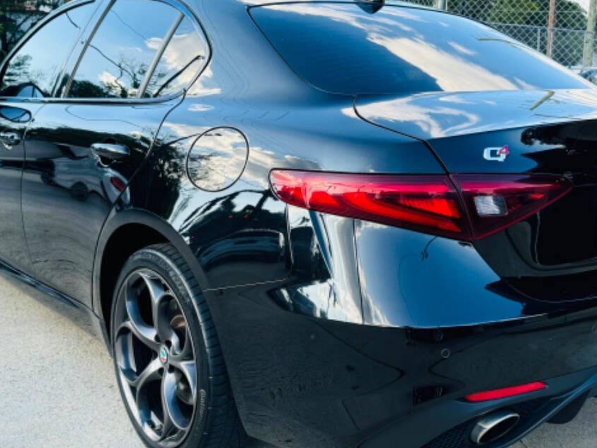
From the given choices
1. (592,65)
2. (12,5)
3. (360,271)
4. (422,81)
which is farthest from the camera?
(12,5)

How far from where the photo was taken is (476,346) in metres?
1.89

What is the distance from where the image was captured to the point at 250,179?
2.18m

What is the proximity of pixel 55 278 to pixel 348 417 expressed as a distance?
68.2 inches

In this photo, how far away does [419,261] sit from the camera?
1887mm

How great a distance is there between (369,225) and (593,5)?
17009 mm

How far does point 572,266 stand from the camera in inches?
81.3

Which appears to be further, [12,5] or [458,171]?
[12,5]

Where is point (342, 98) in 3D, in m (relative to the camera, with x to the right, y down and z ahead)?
(0.12, -0.35, 2.27)

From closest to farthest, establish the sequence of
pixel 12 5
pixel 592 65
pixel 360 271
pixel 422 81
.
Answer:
pixel 360 271
pixel 422 81
pixel 592 65
pixel 12 5

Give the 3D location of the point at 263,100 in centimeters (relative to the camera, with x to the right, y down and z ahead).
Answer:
(-10, -36, 236)

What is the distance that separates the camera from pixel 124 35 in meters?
3.13

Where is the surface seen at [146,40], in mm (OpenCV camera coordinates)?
(-551, -667, 2987)

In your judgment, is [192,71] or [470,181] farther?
[192,71]

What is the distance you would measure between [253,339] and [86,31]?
1.82m

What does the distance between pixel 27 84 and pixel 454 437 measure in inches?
108

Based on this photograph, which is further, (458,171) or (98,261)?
(98,261)

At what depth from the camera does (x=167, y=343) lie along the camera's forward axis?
2575 millimetres

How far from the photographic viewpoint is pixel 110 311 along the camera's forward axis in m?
2.91

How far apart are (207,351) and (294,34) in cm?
105

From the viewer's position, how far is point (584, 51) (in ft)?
50.9

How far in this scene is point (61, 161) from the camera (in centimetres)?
309

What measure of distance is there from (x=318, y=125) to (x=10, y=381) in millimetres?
1879
